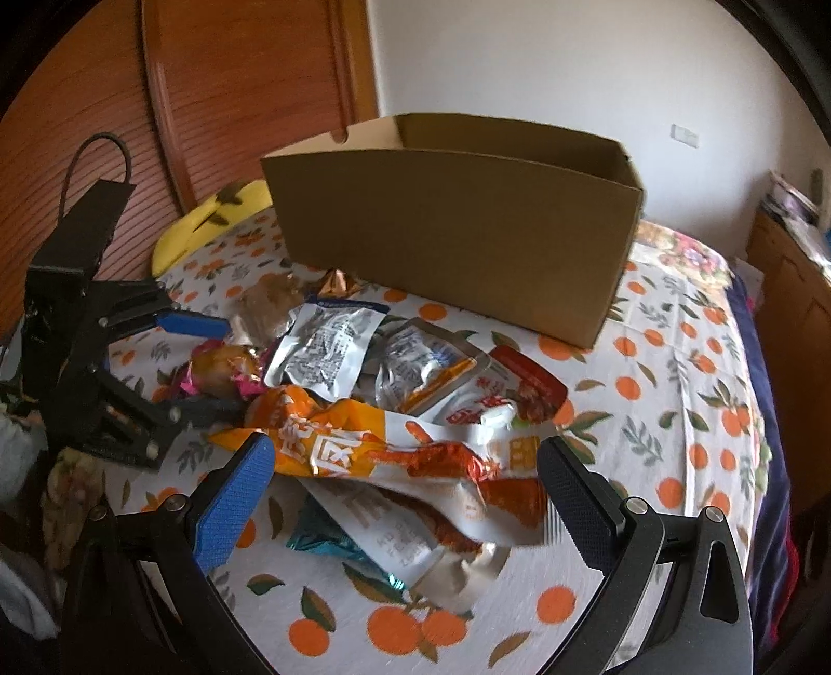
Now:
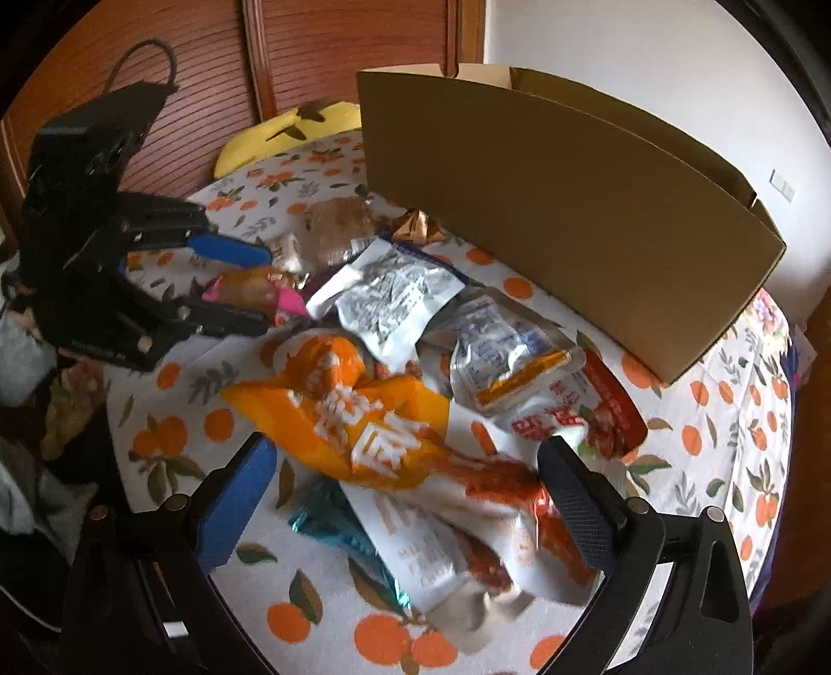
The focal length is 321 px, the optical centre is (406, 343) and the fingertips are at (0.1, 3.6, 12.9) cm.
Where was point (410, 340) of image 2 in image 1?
[352, 377]
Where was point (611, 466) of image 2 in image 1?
[543, 428]
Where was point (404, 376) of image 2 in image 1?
[344, 399]
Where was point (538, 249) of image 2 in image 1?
[440, 274]
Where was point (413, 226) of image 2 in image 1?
[333, 283]
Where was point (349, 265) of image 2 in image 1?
[288, 334]
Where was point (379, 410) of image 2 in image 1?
[327, 427]
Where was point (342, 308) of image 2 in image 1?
[291, 372]
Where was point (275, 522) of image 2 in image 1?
[274, 549]
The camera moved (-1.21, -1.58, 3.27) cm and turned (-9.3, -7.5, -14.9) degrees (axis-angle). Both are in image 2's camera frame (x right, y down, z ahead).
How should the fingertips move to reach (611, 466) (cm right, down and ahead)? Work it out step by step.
In image 1: (543, 428)
Lens distortion: too large to triangulate
Depth by eye ≈ 11.4 cm
Right of the camera ≈ 9.1 cm
Down from the camera ≈ 5.5 cm
Offset = (right, down, depth) − fingertips = (9.1, 5.5, 11.4) − (0.1, 3.6, 12.9) = (9.0, 1.9, -1.5) cm
Between the fingers? no
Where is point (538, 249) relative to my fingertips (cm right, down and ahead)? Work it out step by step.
In image 1: (440, 274)
Lens distortion: too large to triangulate
Depth by eye ≈ 18.4 cm
Right of the camera ≈ 8.3 cm
Down from the camera ≈ -6.0 cm
Offset = (right, down, depth) − fingertips = (8.3, -6.0, 18.4) − (0.1, 3.6, 12.9) = (8.2, -9.6, 5.5) cm
Between the fingers? no
